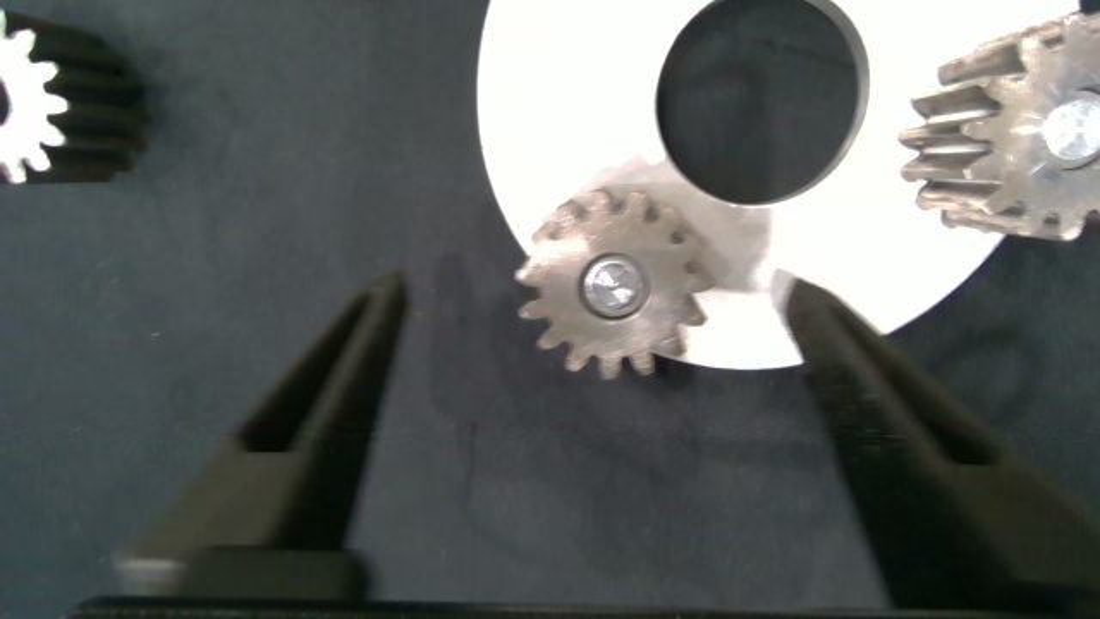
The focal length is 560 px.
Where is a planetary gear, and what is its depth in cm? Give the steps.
Location: (614, 282)
Opposite edges: (542, 229), (681, 335)
Apparent size = √((681 − 542)² + (335 − 229)²) = 175 px
Actual size ≈ 3.7 cm
Depth = focal length × actual size / apparent size = 560 × 3.7 / 175 = 11.8 cm
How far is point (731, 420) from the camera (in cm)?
16.4
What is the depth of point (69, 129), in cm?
13.8
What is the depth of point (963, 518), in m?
0.071
